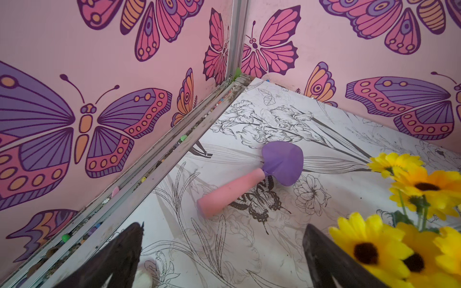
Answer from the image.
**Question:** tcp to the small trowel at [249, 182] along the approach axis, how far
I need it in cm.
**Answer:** Roughly 11.8 cm

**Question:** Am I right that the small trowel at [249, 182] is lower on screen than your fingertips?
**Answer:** No

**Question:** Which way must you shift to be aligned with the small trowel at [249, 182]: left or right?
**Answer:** Right

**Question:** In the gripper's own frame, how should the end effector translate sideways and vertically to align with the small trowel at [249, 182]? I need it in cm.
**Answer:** Right by 3.7 cm; down by 6.4 cm

